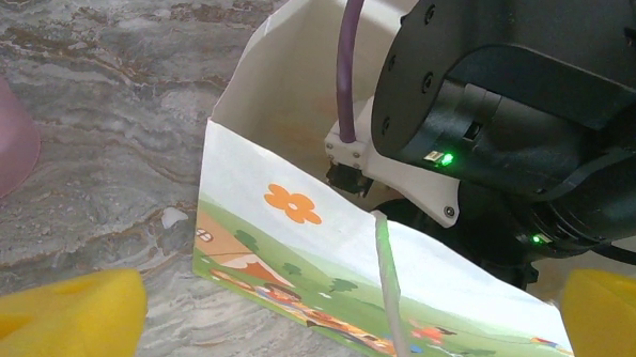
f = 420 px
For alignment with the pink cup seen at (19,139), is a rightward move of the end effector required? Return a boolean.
False
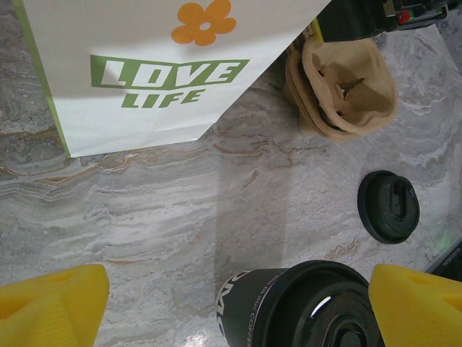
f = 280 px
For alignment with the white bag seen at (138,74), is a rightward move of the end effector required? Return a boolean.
False
